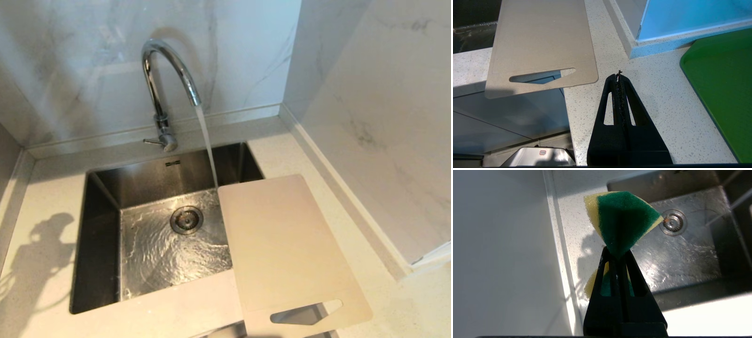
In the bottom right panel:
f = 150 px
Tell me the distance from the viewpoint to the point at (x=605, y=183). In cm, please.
about 45.7cm
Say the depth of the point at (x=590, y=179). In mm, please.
about 467mm
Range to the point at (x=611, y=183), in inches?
about 18.3in
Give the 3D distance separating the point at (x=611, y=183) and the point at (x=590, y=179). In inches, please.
about 2.7in
